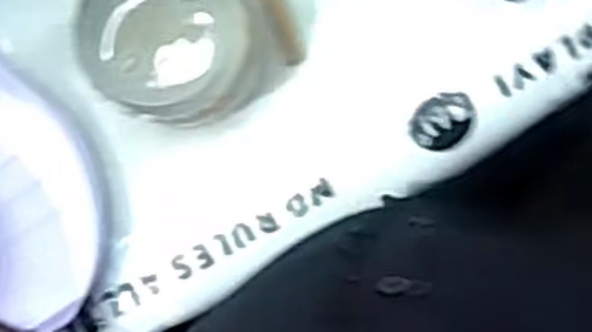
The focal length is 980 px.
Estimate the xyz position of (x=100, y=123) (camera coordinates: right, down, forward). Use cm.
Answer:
(-10.0, -2.2, 49.8)

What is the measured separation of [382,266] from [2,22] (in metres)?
0.243

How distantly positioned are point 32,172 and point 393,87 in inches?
7.39

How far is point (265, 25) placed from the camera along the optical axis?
496mm

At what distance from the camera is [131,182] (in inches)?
19.72

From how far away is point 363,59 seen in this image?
0.498m

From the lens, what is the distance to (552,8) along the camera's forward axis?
19.29 inches

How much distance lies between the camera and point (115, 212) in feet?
1.642

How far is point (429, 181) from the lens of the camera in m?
0.496

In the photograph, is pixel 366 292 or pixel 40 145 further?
pixel 40 145

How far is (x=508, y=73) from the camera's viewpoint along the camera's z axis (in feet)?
1.607

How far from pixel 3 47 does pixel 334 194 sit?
18.4 centimetres

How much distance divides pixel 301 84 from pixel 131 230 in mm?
114

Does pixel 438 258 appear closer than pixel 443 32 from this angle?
Yes

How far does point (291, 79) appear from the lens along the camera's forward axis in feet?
1.629

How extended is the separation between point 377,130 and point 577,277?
0.461 feet

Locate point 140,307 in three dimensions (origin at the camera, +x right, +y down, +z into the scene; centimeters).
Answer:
(-8.0, 7.3, 50.2)

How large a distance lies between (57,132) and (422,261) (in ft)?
0.695

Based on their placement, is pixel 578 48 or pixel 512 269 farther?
pixel 578 48

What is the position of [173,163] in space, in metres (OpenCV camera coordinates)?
(-0.063, -0.001, 0.499)

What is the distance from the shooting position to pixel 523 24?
1.611 ft
